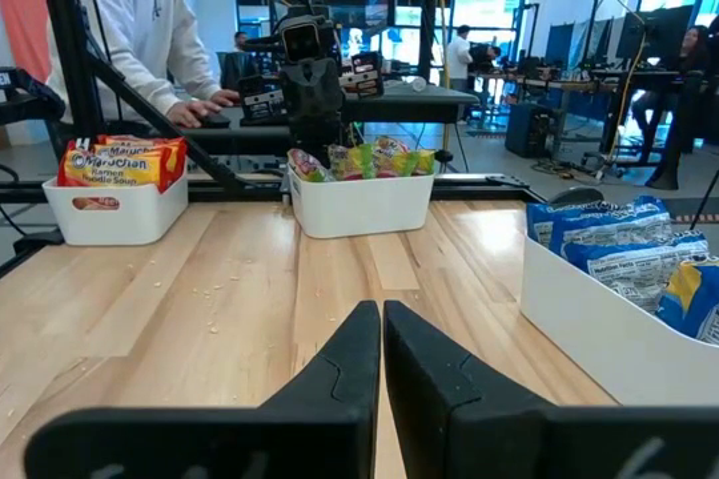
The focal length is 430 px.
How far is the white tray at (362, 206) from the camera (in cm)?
61.0
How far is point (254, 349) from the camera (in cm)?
37.1
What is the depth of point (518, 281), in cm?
48.9
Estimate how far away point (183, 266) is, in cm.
51.2
